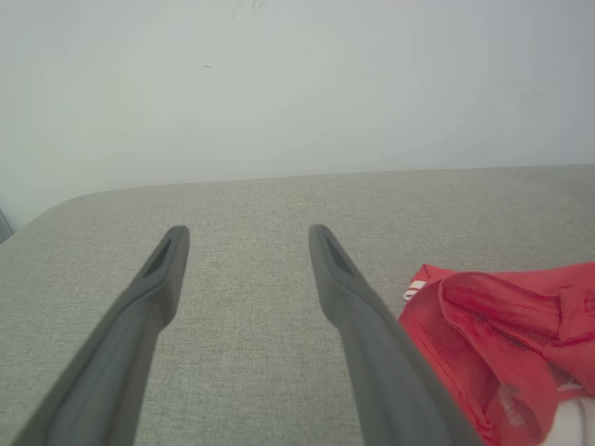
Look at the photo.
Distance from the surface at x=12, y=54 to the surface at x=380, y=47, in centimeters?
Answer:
73.0 cm
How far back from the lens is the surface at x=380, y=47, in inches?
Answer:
22.3 in
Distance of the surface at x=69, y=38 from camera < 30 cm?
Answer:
Nope
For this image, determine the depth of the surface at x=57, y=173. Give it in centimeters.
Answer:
66.0 cm
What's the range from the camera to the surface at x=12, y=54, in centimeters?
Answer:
51.6 cm
